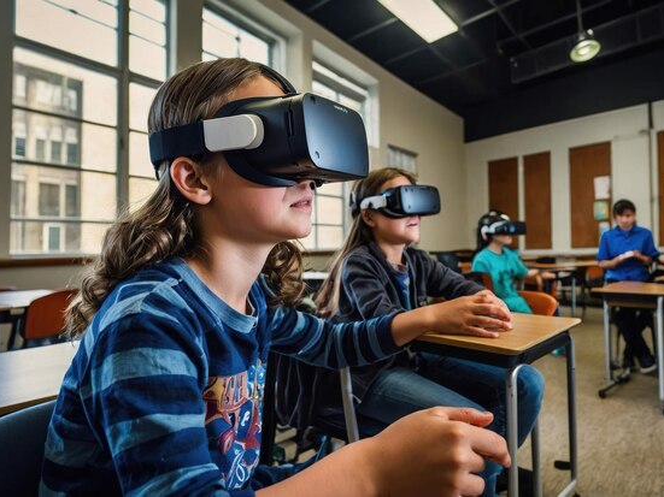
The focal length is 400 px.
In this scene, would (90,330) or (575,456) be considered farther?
(575,456)

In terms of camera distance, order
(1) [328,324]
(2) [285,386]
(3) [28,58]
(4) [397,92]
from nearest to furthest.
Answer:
1. (1) [328,324]
2. (2) [285,386]
3. (3) [28,58]
4. (4) [397,92]

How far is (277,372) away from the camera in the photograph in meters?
1.24

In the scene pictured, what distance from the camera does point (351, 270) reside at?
4.46 ft

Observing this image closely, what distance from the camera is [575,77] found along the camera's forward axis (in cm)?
703

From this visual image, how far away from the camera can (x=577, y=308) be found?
644 cm

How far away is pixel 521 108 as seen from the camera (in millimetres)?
7718

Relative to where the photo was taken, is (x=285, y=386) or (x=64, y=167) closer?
(x=285, y=386)

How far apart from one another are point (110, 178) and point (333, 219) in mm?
3344

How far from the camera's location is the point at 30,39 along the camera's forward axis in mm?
3257

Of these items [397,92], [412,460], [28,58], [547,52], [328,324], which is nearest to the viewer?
[412,460]

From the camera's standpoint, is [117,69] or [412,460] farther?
[117,69]

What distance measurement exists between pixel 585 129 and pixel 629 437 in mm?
6595

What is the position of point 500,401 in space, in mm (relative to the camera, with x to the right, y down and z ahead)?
(563, 511, 1332)

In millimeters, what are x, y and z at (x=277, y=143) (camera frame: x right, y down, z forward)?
(-75, -146, 556)

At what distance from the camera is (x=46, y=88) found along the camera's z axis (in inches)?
134

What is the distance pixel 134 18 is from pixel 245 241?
429 centimetres

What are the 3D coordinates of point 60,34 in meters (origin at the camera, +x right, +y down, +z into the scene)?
(-2.33, -1.84, 3.46)

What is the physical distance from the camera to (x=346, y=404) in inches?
46.3

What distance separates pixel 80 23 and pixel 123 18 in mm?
377

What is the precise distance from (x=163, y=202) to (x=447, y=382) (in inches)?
45.9

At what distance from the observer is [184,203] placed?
67 cm

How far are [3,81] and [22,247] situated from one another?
128cm
